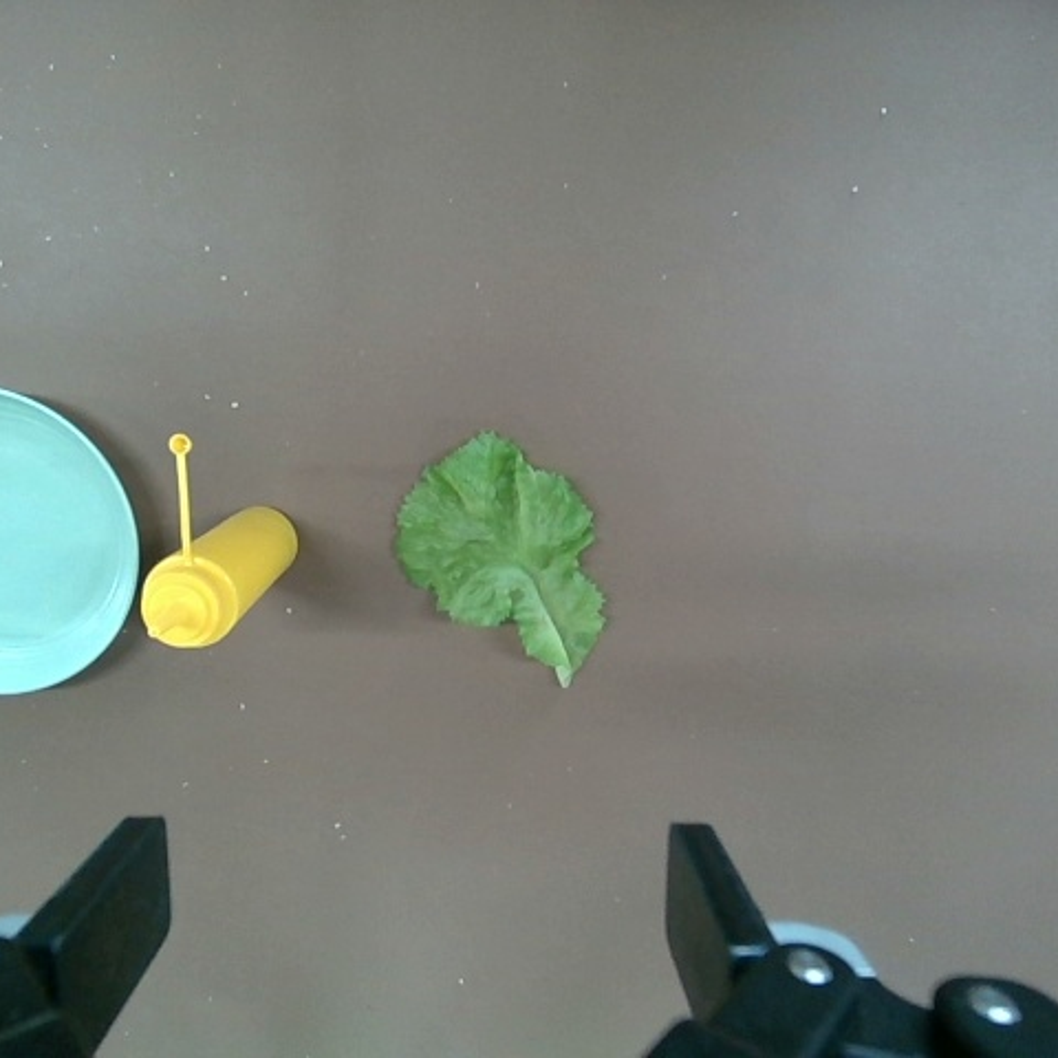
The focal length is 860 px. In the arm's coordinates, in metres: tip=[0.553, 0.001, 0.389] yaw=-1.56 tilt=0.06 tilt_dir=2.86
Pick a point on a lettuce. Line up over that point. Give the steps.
Lettuce: pixel (492, 530)
Spot straight below the gripper: (468, 523)
Gap right in the picture ≈ 0.015 m
Gap up in the picture ≈ -0.004 m
Picture right, in the arm's axes = (cos(yaw), sin(yaw)) = (cos(-1.56), sin(-1.56)) = (0.011, -1.000)
Picture up, in the arm's axes = (-sin(yaw), cos(yaw)) = (1.000, 0.011)
Move = gap right × picture right + gap up × picture up = 0.015 × (0.011, -1.000) + (-0.004) × (1.000, 0.011) = (-0.004, -0.015) m
New position = tip + move = (0.553, 0.001) + (-0.004, -0.015) = (0.549, -0.014) m
Distance to move = √((-0.004)² + (-0.015)²) = 0.016 m
Lined up before the move (within 0.02 m)? 0.016 < 0.02, so yes
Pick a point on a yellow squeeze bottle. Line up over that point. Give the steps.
Yellow squeeze bottle: pixel (208, 583)
Spot straight below the gripper: (468, 523)
Gap right in the picture ≈ -0.122 m
Gap up in the picture ≈ -0.005 m
Picture right, in the arm's axes = (cos(yaw), sin(yaw)) = (cos(-1.56), sin(-1.56)) = (0.011, -1.000)
Picture up, in the arm's axes = (-sin(yaw), cos(yaw)) = (1.000, 0.011)
Move = gap right × picture right + gap up × picture up = -0.122 × (0.011, -1.000) + (-0.005) × (1.000, 0.011) = (-0.006, 0.122) m
New position = tip + move = (0.553, 0.001) + (-0.006, 0.122) = (0.547, 0.123) m
Distance to move = √((-0.006)² + 0.122²) = 0.122 m
Lined up before the move (within 0.02 m)? 0.122 ≥ 0.02, so no
